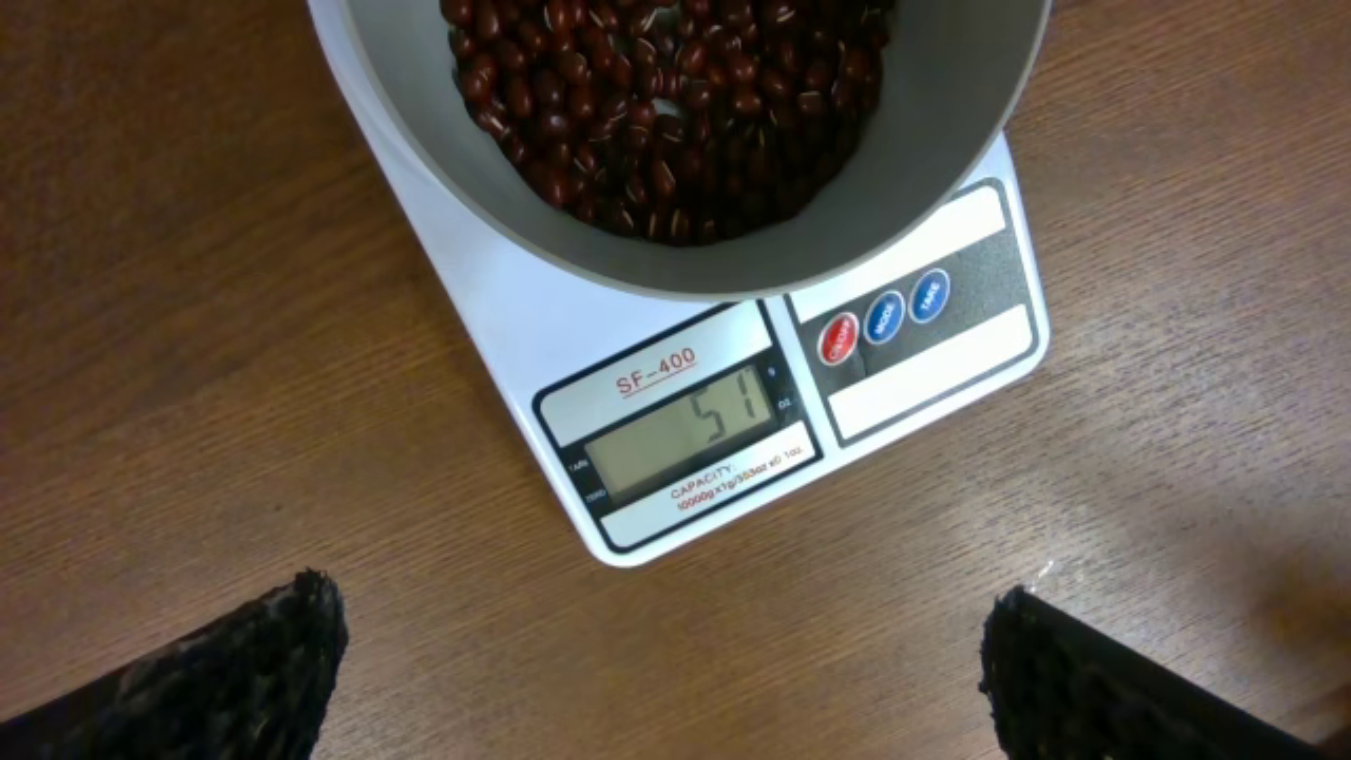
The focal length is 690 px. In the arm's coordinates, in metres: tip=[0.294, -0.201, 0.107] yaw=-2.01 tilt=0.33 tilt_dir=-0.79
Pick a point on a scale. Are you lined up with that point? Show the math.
Scale: at (691, 404)
Spot straight below the gripper: (631, 451)
Error right in the picture ≈ 0.017 m
Error up in the picture ≈ 0.013 m
Picture right, in the arm's axes = (cos(yaw), sin(yaw)) = (cos(-2.01), sin(-2.01)) = (-0.425, -0.905)
Picture up, in the arm's axes = (-sin(yaw), cos(yaw)) = (0.905, -0.425)
Move = error right × picture right + error up × picture up = 0.017 × (-0.425, -0.905) + 0.013 × (0.905, -0.425) = (0.005, -0.021) m
Target = tip + move = (0.294, -0.201) + (0.005, -0.021) = (0.299, -0.222) m
Length of the move = √(0.005² + (-0.021)²) = 0.022 m
Lined up (within 0.02 m)? 0.022 ≥ 0.02, so no
